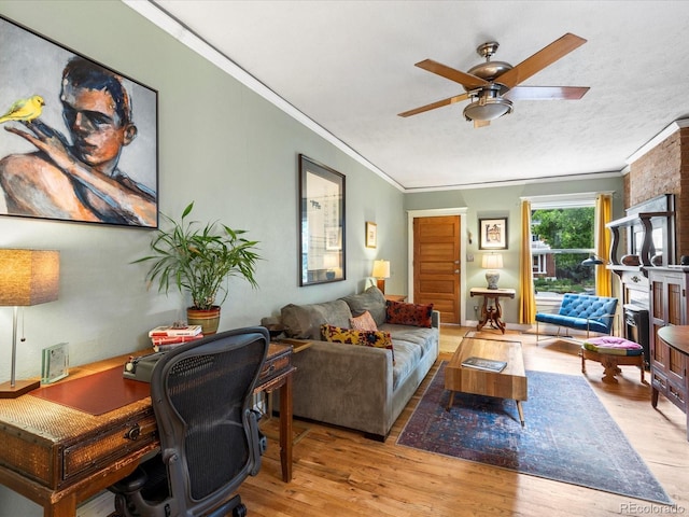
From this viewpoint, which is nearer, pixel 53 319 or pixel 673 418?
pixel 53 319

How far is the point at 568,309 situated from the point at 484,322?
1.27m

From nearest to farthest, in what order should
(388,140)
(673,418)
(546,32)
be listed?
(546,32) < (673,418) < (388,140)

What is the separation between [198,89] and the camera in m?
2.22

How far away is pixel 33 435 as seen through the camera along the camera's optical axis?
0.93 meters

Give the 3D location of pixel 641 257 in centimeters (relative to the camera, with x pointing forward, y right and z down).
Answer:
(405, 346, -1)

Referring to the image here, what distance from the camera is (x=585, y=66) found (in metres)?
2.47

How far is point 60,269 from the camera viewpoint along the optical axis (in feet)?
4.97

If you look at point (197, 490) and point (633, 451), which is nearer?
point (197, 490)

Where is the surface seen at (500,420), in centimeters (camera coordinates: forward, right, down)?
(275, 124, 129)

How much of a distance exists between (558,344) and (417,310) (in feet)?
8.08

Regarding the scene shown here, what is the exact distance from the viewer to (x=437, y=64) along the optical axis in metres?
1.91

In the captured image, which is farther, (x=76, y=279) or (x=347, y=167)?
(x=347, y=167)

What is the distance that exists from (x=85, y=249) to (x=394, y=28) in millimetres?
2054

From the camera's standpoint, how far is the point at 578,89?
2.13 metres

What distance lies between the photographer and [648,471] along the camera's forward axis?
210 cm

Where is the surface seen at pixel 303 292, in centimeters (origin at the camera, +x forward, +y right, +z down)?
(337, -40, 33)

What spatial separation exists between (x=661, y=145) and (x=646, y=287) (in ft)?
5.31

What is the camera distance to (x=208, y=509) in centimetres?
124

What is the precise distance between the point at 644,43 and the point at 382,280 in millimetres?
3761

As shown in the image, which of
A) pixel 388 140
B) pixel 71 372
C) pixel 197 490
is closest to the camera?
pixel 197 490

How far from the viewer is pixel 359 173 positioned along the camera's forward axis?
4707 mm

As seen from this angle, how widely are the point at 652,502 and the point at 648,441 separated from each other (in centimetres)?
79
